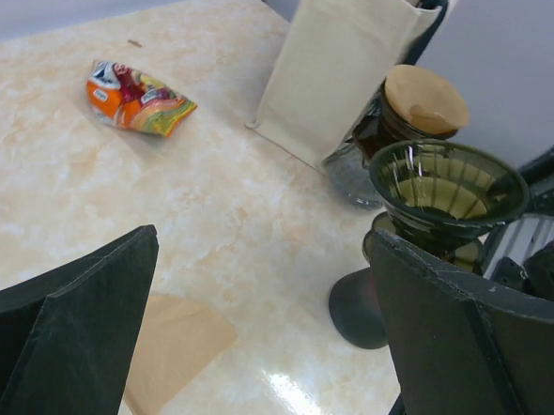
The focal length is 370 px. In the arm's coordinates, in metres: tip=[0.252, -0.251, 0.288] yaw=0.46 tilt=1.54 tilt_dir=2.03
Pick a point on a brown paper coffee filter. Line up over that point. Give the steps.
Brown paper coffee filter: pixel (169, 349)
Spot straight below the gripper: (186, 375)
Offset right in the image ≈ -0.019 m
Offset up in the image ≈ 0.020 m
Image right, in the arm's axes = (cos(yaw), sin(yaw)) = (cos(0.46), sin(0.46)) = (0.896, 0.444)
Image up, in the arm's axes = (-sin(yaw), cos(yaw)) = (-0.444, 0.896)
Move = offset right · image right + offset up · image up = -0.019 · (0.896, 0.444) + 0.020 · (-0.444, 0.896) = (-0.026, 0.009) m
Target = tip + move = (0.252, -0.251) + (-0.026, 0.009) = (0.226, -0.242) m
Length of the move = √((-0.026)² + 0.009²) = 0.028 m
Lined up before moving (within 0.02 m)? 0.028 ≥ 0.02, so no
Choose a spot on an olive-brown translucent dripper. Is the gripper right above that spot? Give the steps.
Olive-brown translucent dripper: pixel (446, 188)
Spot straight below the gripper: (186, 375)
Offset right in the image ≈ 0.169 m
Offset up in the image ≈ 0.107 m
Image right, in the arm's axes = (cos(yaw), sin(yaw)) = (cos(0.46), sin(0.46)) = (0.896, 0.444)
Image up, in the arm's axes = (-sin(yaw), cos(yaw)) = (-0.444, 0.896)
Move = offset right · image right + offset up · image up = 0.169 · (0.896, 0.444) + 0.107 · (-0.444, 0.896) = (0.104, 0.171) m
Target = tip + move = (0.252, -0.251) + (0.104, 0.171) = (0.356, -0.080) m
Length of the move = √(0.104² + 0.171²) = 0.200 m
Lined up (within 0.02 m)? 0.200 ≥ 0.02, so no
